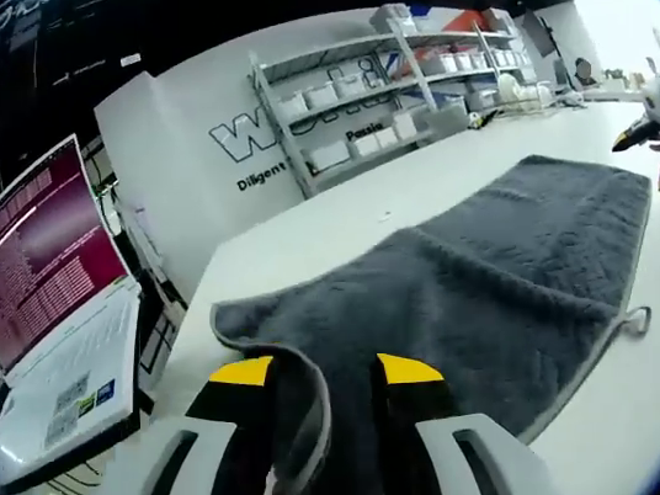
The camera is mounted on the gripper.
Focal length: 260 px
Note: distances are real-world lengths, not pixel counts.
Pixel (224,123) from pixel (424,92), distance?
2.02 metres.

please estimate depth for pixel (232,403)
0.07 metres.

Is it pixel (403,224) or pixel (315,112) that's farther from the camera?
Pixel (315,112).

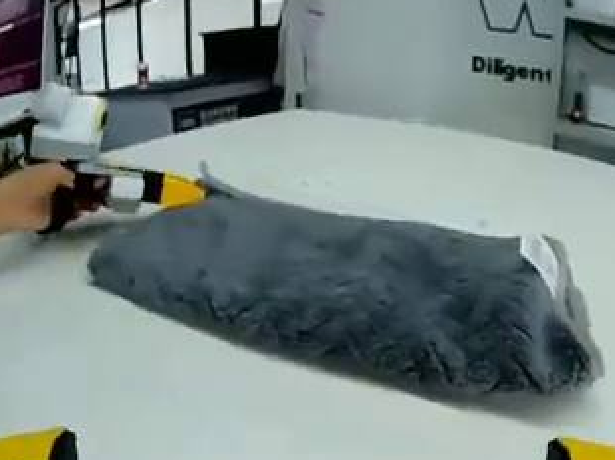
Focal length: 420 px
The white label at (546,268) from pixel (415,433), distance?
0.15 metres.

please estimate depth for the white label at (546,268)
0.26 metres.

Is it pixel (415,433) or pixel (538,64) that's farther from the camera?
Pixel (538,64).

